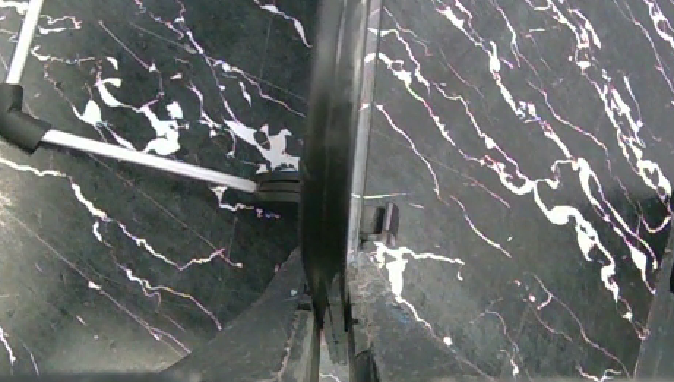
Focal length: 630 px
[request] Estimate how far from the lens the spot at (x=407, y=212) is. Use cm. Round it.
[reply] 32
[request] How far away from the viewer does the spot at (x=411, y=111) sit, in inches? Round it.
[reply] 14
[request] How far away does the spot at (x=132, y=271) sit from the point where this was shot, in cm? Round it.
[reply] 24
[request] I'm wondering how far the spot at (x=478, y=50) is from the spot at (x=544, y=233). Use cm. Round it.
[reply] 12
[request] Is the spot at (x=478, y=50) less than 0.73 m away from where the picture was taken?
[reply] Yes.
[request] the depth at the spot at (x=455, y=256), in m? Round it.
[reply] 0.34
